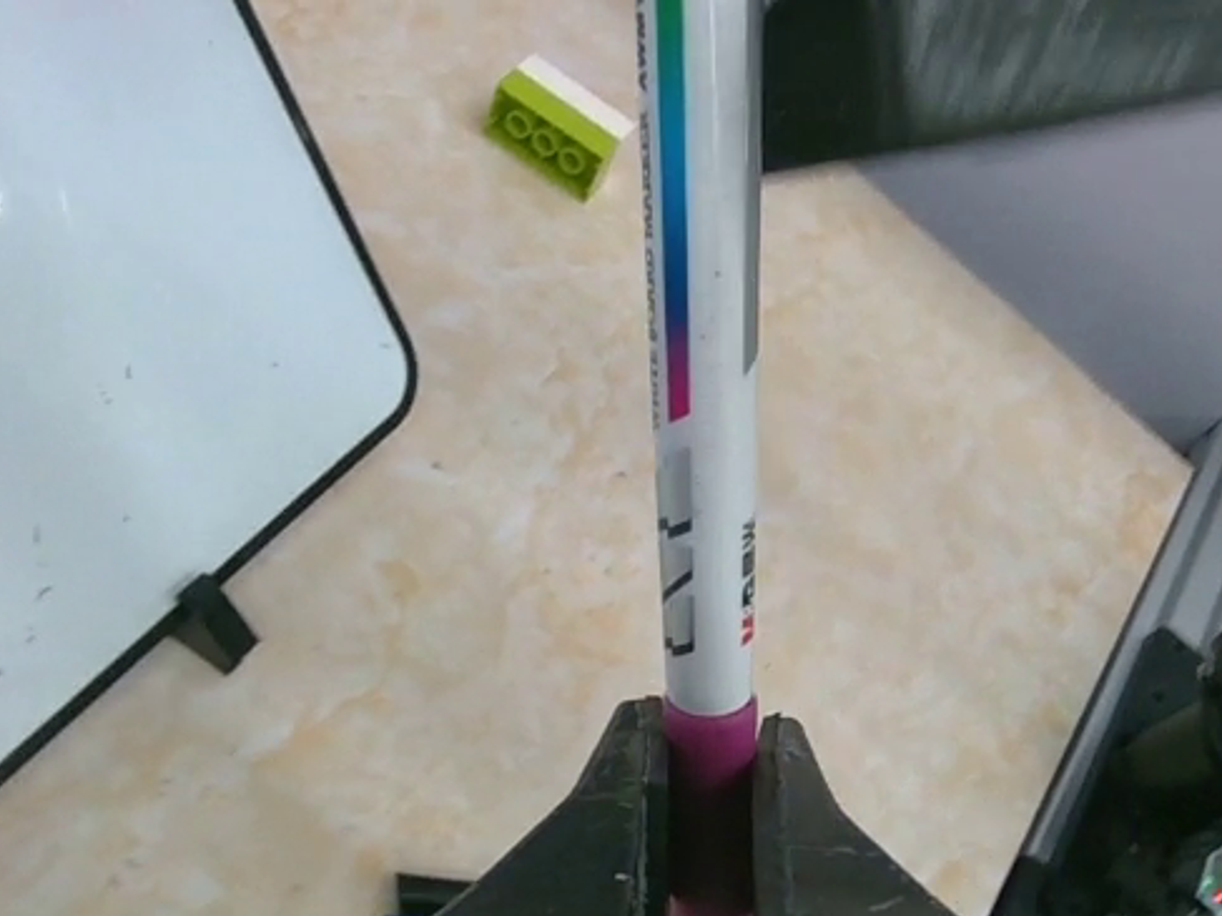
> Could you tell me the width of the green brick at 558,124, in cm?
4.5 centimetres
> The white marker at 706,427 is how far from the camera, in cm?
10.1 centimetres
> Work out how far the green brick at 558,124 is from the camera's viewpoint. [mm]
540 millimetres
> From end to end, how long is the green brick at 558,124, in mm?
66 millimetres
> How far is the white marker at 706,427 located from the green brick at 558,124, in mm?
499 millimetres
